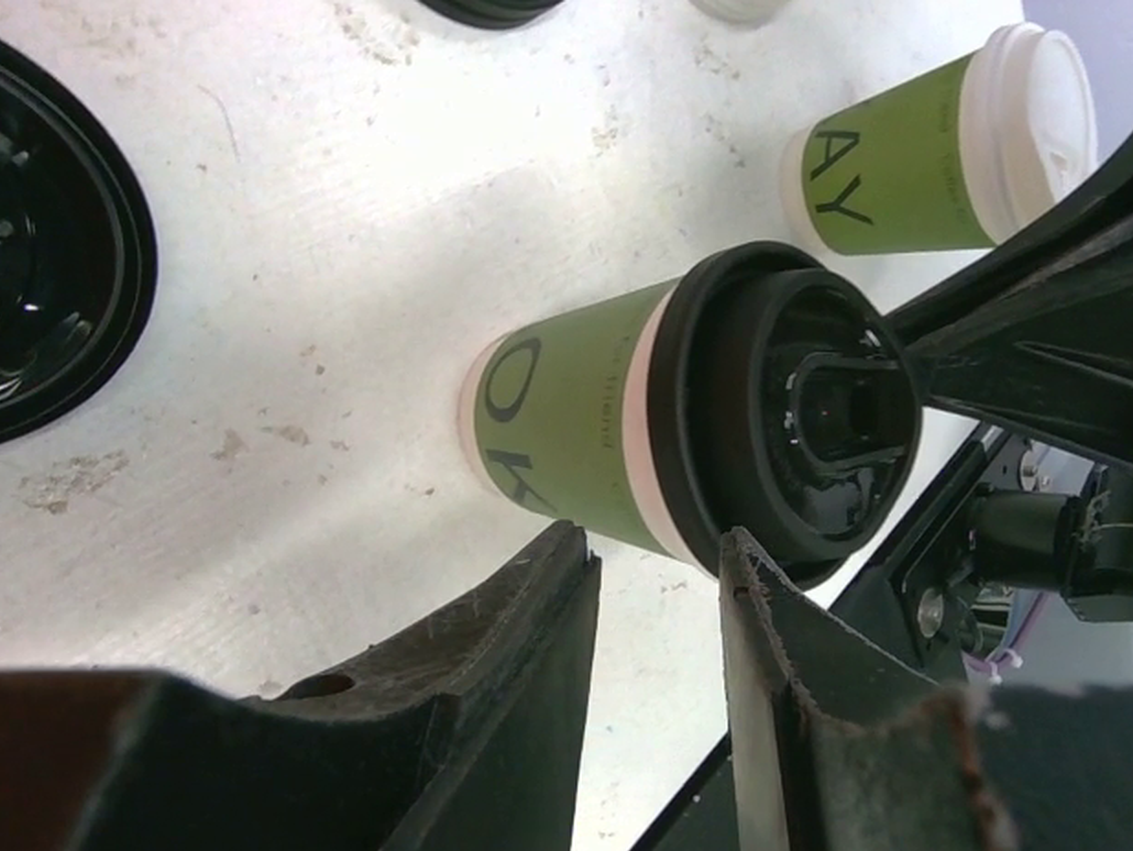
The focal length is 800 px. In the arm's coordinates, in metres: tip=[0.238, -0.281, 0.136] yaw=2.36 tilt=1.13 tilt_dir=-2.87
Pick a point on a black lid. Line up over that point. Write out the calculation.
Black lid: pixel (28, 219)
Where the gripper would land: (360, 507)
Error right in the image ≈ -0.081 m
Error up in the image ≈ 0.067 m
Image right, in the arm's axes = (cos(yaw), sin(yaw)) = (cos(2.36), sin(2.36)) = (-0.710, 0.704)
Image up, in the arm's axes = (-sin(yaw), cos(yaw)) = (-0.704, -0.710)
Move = error right * image right + error up * image up = -0.081 * (-0.710, 0.704) + 0.067 * (-0.704, -0.710) = (0.010, -0.105) m
Target = tip + move = (0.238, -0.281) + (0.010, -0.105) = (0.248, -0.386) m
Length of the move = sqrt(0.010^2 + (-0.105)^2) = 0.105 m
Already lined up (within 0.02 m)? 0.105 >= 0.02, so no
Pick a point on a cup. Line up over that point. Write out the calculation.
Cup: pixel (692, 411)
Where the gripper would land: (360, 507)
Error right in the image ≈ 0.026 m
Error up in the image ≈ 0.025 m
Image right, in the arm's axes = (cos(yaw), sin(yaw)) = (cos(2.36), sin(2.36)) = (-0.710, 0.704)
Image up, in the arm's axes = (-sin(yaw), cos(yaw)) = (-0.704, -0.710)
Move = error right * image right + error up * image up = 0.026 * (-0.710, 0.704) + 0.025 * (-0.704, -0.710) = (-0.036, 0.001) m
Target = tip + move = (0.238, -0.281) + (-0.036, 0.001) = (0.202, -0.280) m
Length of the move = sqrt((-0.036)^2 + 0.001^2) = 0.036 m
Already lined up (within 0.02 m)? 0.036 >= 0.02, so no
